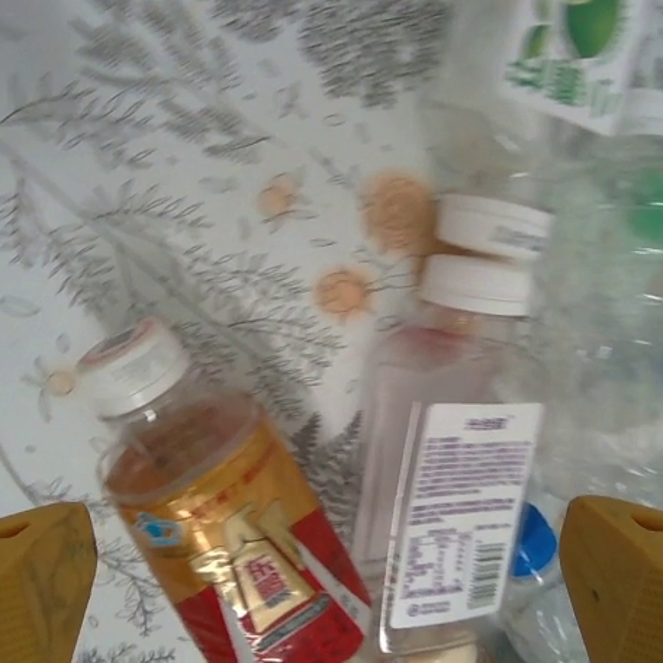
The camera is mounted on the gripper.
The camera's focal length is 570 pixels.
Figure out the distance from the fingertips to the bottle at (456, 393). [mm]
121 millimeters
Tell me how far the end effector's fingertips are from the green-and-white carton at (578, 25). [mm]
185 millimeters
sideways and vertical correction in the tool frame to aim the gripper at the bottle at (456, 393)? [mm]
right 47 millimeters / down 41 millimeters
